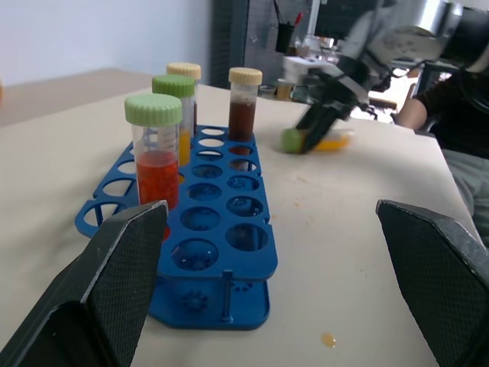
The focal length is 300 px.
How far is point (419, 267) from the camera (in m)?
0.077
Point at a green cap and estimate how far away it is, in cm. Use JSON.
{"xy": [147, 110], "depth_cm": 17.3}
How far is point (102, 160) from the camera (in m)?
0.355
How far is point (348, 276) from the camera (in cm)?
23.3
